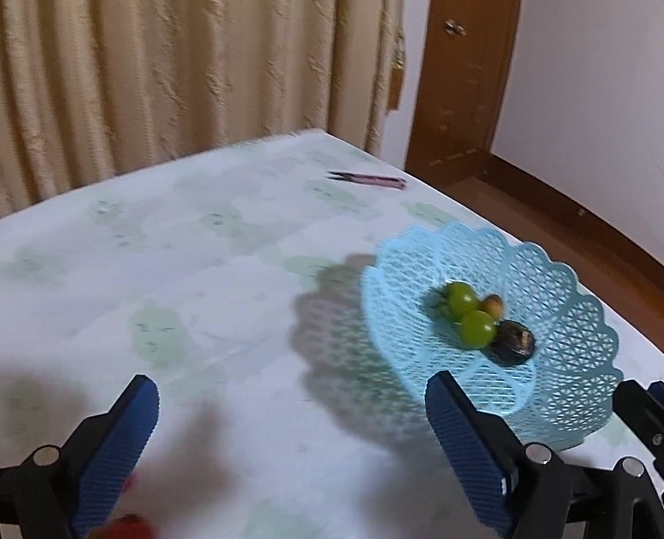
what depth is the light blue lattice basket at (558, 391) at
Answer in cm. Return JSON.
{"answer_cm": 24.4}
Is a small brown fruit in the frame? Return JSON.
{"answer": true}
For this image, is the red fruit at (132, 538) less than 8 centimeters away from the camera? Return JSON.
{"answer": false}
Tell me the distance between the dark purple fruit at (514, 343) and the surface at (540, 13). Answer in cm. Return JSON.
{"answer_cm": 247.2}
